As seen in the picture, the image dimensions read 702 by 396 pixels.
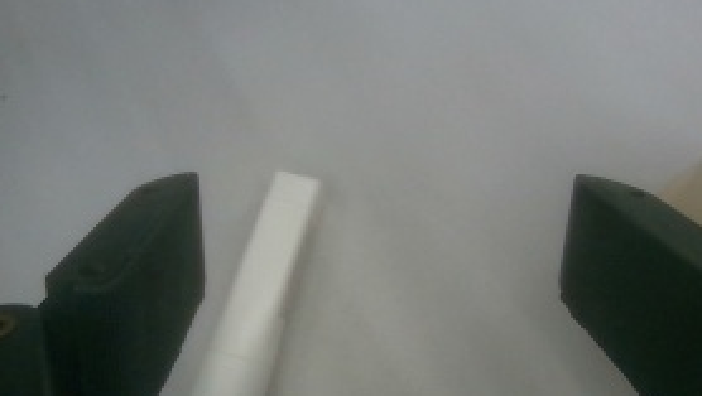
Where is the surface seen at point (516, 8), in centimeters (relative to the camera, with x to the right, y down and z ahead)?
(8.0, -9.2, 26.4)

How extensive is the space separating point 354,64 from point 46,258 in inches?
6.23

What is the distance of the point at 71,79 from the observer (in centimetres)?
25.4

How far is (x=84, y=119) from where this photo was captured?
9.70 inches

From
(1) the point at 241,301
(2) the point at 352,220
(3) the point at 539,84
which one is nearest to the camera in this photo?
(1) the point at 241,301

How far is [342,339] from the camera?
0.211m

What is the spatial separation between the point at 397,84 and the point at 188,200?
0.175m

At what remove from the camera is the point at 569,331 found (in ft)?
0.692

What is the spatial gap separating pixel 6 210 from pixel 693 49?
0.316 meters

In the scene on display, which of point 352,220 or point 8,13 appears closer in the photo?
point 352,220

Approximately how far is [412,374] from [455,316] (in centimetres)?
2.7

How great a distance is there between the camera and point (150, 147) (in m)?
0.241

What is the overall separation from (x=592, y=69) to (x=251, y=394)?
20.1 centimetres

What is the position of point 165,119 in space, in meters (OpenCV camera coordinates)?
(-0.085, -0.036, 0.246)

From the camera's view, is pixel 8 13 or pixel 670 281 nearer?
pixel 670 281

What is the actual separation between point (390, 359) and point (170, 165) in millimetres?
123

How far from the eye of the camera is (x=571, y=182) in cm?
23.2

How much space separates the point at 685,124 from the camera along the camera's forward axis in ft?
0.788

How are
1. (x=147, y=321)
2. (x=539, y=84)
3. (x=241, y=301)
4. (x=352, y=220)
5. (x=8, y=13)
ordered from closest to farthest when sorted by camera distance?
1. (x=147, y=321)
2. (x=241, y=301)
3. (x=352, y=220)
4. (x=539, y=84)
5. (x=8, y=13)

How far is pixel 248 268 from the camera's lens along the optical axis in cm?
19.9

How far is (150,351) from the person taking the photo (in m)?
0.076

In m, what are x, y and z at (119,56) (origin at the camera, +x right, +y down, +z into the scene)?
(-0.112, -0.069, 0.258)

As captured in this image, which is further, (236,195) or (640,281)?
(236,195)
